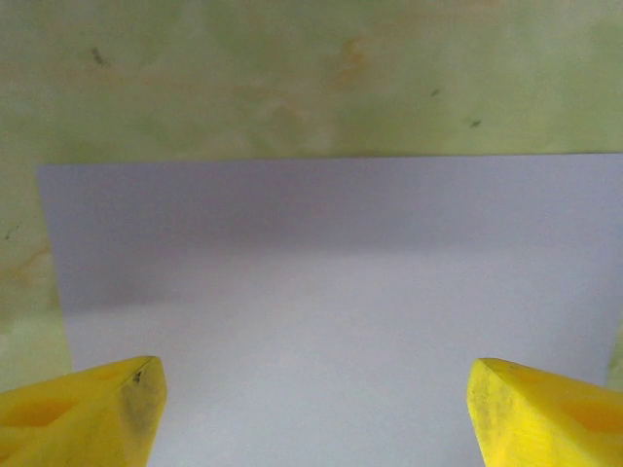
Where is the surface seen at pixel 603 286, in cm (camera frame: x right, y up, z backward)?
(11.1, -2.0, -14.5)

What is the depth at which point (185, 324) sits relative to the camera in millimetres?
118

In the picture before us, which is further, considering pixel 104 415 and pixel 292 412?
pixel 292 412

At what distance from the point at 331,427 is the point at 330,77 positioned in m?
0.12

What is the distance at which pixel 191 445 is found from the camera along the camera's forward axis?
0.13 metres

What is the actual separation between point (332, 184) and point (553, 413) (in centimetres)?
7.6

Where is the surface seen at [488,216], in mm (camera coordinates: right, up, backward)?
(59, 6, -128)

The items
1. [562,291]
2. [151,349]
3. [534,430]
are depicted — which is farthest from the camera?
[562,291]

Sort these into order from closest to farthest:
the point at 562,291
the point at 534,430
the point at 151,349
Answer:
the point at 534,430 < the point at 151,349 < the point at 562,291

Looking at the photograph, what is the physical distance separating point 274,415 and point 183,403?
3.1 centimetres

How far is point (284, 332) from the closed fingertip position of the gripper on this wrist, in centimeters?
3.2

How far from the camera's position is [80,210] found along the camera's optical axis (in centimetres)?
10.4

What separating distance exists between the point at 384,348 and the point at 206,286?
0.212 ft

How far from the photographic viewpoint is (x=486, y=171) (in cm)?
12.3

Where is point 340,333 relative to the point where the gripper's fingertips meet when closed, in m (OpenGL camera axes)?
(0.009, -0.004, -0.034)

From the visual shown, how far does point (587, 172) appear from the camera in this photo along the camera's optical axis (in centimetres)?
13.0

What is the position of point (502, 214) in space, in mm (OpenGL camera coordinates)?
(65, 6, -128)

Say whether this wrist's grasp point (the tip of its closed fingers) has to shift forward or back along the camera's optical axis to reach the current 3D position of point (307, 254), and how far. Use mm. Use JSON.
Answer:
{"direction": "forward", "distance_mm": 24}

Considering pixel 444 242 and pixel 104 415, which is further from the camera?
pixel 444 242

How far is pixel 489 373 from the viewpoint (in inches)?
3.29

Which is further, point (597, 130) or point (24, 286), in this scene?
point (597, 130)

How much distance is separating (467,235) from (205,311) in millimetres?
89

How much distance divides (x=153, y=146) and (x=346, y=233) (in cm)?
6.1

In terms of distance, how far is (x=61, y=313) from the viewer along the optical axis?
111mm

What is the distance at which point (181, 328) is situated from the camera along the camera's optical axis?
0.12 metres

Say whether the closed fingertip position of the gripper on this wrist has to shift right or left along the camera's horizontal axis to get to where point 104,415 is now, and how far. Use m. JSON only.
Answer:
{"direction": "left", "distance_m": 0.039}

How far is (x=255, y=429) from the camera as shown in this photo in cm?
13.3
